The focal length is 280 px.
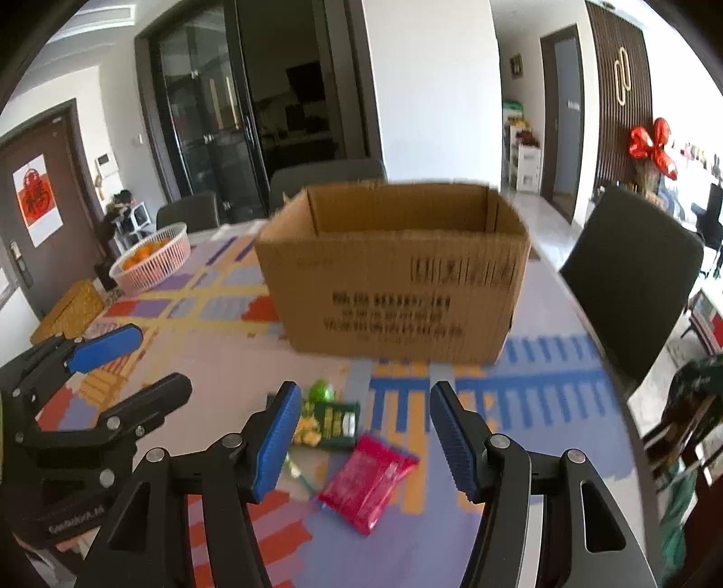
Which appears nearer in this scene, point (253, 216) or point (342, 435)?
point (342, 435)

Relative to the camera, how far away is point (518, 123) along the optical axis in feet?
8.425

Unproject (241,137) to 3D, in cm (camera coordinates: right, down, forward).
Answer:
(-74.3, -104.4, 131.8)

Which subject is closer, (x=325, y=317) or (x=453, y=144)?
(x=325, y=317)

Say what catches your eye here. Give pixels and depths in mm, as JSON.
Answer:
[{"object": "box", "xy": [393, 271], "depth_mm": 214}, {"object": "pink packet", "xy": [368, 480], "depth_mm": 188}, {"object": "table", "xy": [533, 407], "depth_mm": 225}, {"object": "pink basket", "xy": [154, 264], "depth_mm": 500}, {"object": "small green candy", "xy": [320, 391], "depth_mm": 251}, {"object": "green packet", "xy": [332, 423], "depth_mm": 229}]

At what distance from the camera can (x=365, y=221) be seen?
33.9cm

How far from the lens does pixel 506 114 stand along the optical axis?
2.691 meters

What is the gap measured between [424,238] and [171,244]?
0.603 metres

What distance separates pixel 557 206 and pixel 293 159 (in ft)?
10.606

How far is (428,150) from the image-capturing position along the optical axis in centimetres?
114.9

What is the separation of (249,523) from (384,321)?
216 mm

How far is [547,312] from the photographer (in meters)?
0.316

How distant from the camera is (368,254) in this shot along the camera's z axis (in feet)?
0.683

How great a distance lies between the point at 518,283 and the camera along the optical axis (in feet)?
0.649

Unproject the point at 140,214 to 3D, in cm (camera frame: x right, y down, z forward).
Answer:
(-172.8, -74.5, 152.5)

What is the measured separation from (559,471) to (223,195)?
204.4 centimetres

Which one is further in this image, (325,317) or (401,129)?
(401,129)

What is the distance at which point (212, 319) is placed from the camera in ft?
1.294
